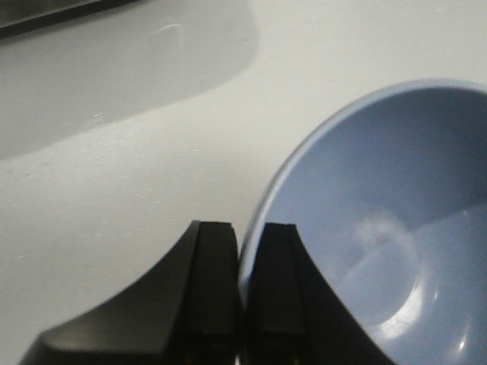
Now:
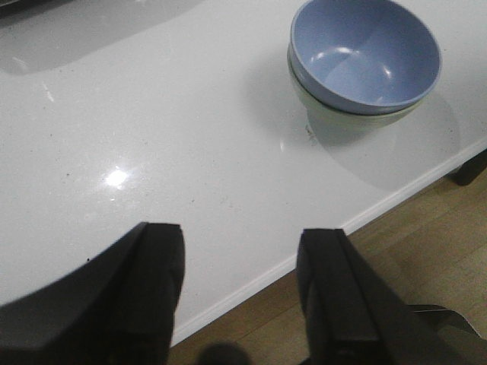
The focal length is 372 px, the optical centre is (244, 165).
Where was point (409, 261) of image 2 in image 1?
hidden
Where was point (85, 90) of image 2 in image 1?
[32, 213]
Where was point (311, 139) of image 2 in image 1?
hidden
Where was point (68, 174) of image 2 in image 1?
out of view
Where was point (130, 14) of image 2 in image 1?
[113, 79]
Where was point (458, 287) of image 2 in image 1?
hidden
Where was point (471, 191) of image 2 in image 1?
hidden
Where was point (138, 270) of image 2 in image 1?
on the gripper
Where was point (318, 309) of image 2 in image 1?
on the gripper
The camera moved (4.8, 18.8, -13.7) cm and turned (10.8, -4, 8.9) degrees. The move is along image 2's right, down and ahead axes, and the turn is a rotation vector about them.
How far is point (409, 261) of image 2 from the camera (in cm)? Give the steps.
Same point in image 1: hidden, so can't triangulate
Depth by eye ≈ 107.0 cm
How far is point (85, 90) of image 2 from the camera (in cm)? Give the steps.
Same point in image 1: (32, 213)
Lens distortion: small
Corrected for the turn = (32, 213) rotated by (-10.8, 4, -8.9) degrees = (71, 315)
Shift in y = 315 − 90 = 225 px
Pixels from centre = 315 − 165 = 150 px
Depth = (focal length × move down − pixels from centre × move ahead) / shift = (372 × 18.8 − 150 × (-13.7)) / 225 = (6993.6 − (-2055)) / 225 = 9048.6 / 225 = 40.2 cm
